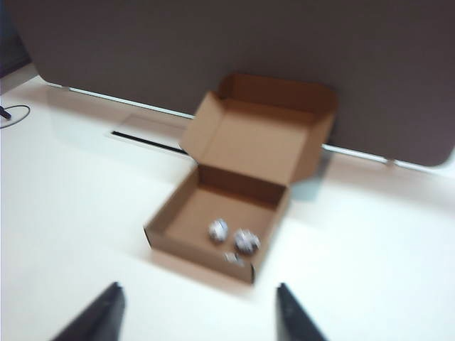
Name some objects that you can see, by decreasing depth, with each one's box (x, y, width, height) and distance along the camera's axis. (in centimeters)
- brown cardboard box: [145, 74, 192, 209], 67.4 cm
- crumpled foil ball: [208, 219, 20, 23], 57.9 cm
- dark gray desk divider: [6, 0, 449, 166], 56.4 cm
- crumpled foil ball: [234, 229, 26, 25], 55.4 cm

